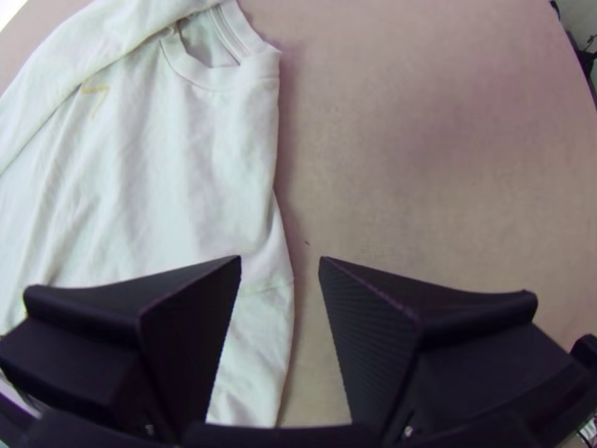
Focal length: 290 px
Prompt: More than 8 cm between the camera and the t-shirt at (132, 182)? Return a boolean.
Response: True

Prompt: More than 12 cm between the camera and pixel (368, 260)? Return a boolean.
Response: True

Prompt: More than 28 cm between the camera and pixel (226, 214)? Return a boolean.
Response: False

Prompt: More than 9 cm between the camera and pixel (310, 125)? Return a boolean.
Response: True

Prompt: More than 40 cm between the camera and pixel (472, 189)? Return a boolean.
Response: False

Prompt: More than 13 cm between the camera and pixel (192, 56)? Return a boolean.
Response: True

